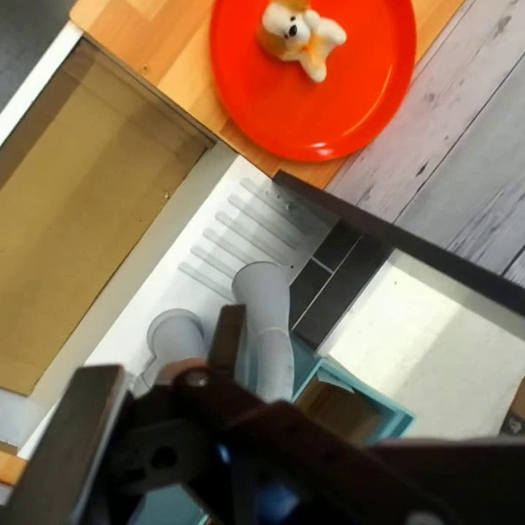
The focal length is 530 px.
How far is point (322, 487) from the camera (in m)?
0.078
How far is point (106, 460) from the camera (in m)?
0.090
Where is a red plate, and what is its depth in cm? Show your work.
Location: (312, 121)
Endpoints: (216, 80), (410, 80)
Size in pixels = 410 - 216 = 194 px
Actual size ~ 16.8 cm
Depth = focal length * actual size / size in pixels = 530 * 16.8 / 194 = 45.9 cm
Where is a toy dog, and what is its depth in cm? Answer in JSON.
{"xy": [299, 37], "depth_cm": 40.2}
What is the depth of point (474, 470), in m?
0.090
